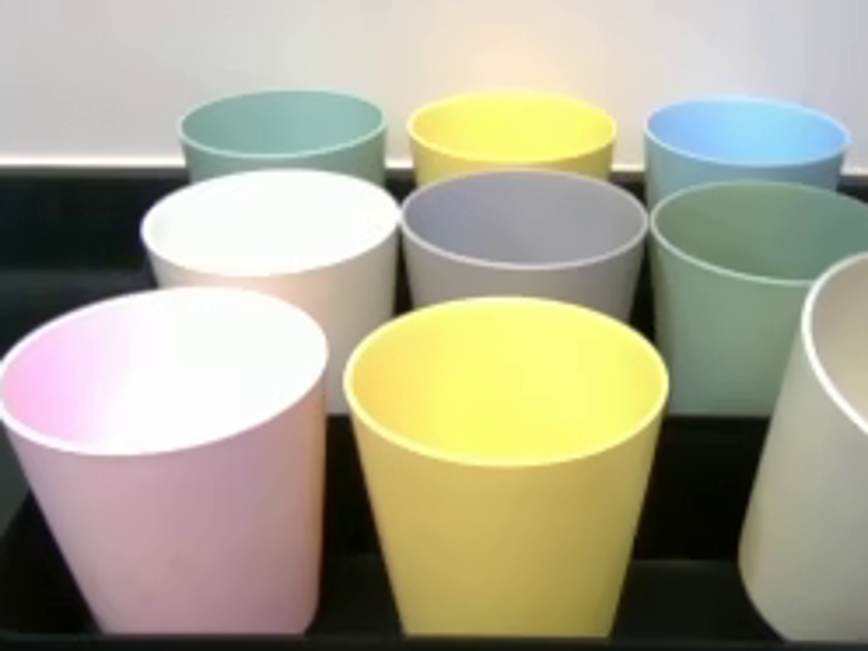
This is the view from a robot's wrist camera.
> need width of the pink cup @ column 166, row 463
Close to 6.8 centimeters.
